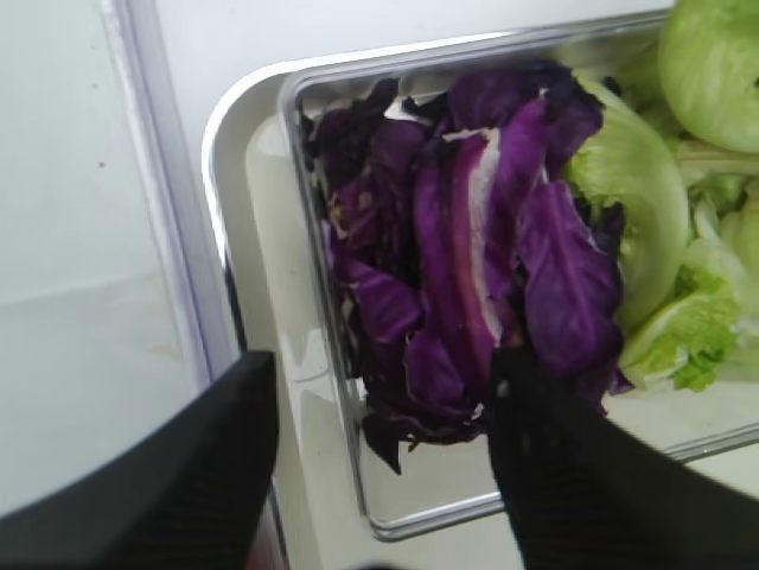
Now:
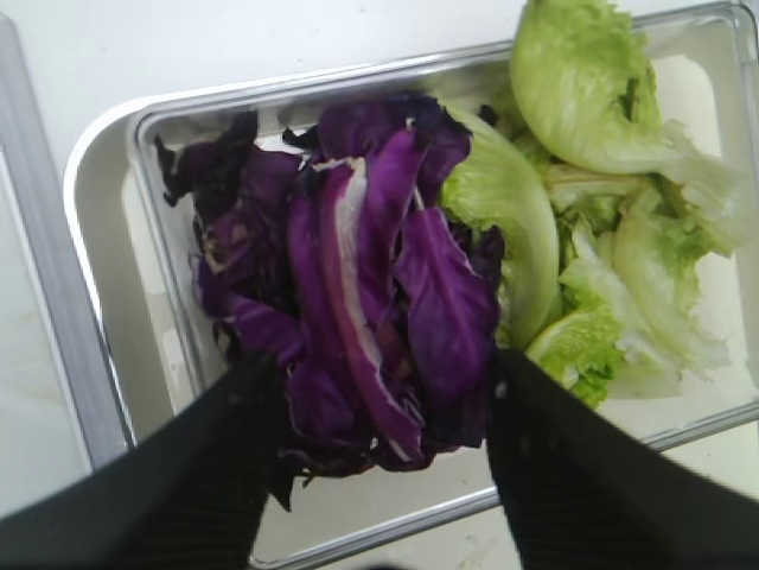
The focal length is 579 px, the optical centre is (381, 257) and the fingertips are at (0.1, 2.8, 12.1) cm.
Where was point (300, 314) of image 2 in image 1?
[421, 283]
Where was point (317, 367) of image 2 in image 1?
[434, 336]
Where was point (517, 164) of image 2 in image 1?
[648, 139]
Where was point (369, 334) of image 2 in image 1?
[491, 306]
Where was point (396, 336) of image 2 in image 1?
[509, 310]
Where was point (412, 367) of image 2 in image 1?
[524, 342]
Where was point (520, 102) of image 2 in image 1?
[663, 75]
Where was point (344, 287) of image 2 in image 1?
[472, 258]
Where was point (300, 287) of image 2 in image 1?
[424, 257]
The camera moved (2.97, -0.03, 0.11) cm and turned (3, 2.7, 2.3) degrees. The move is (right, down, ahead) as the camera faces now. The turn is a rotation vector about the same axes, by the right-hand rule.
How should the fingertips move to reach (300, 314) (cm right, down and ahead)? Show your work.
Same point in image 1: (421, 283)
Lens distortion: small
Corrected for the turn = (421, 283) rotated by (-3, -2.7, -2.3) degrees = (395, 312)
Parallax in x = 395 - 300 = 95 px
Pixels from centre = 395 - 381 = 14 px
Depth = (focal length × move right - pixels from centre × move ahead) / parallax = (579 × 2.97 - 14 × 0.11) / 95 = (1719.63 - 1.54) / 95 = 1718.09 / 95 = 18.1 cm
Right of the camera = (x - centre x) × depth / focal length = (300 - 381) × 18.1 / 579 = -2.5 cm
Down from the camera = (y - centre y) × depth / focal length = (314 - 257) × 18.1 / 579 = 1.8 cm
From the fingertips = (right, down, depth) - fingertips = (-2.5, 1.8, 18.1) - (0.1, 2.8, 12.1) = (-2.6, -1.0, 6.0) cm
Between the fingers? no
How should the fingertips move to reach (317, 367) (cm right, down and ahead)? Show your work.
Same point in image 1: (434, 336)
Lens distortion: small
Corrected for the turn = (434, 336) rotated by (-3, -2.7, -2.3) degrees = (411, 365)
Parallax in x = 411 - 317 = 94 px
Pixels from centre = 411 - 381 = 30 px
Depth = (focal length × move right - pixels from centre × move ahead) / parallax = (579 × 2.97 - 30 × 0.11) / 94 = (1719.63 - 3.3) / 94 = 1716.33 / 94 = 18.3 cm
Right of the camera = (x - centre x) × depth / focal length = (317 - 381) × 18.3 / 579 = -2.0 cm
Down from the camera = (y - centre y) × depth / focal length = (367 - 257) × 18.3 / 579 = 3.5 cm
From the fingertips = (right, down, depth) - fingertips = (-2.0, 3.5, 18.3) - (0.1, 2.8, 12.1) = (-2.1, 0.7, 6.2) cm
Between the fingers? no
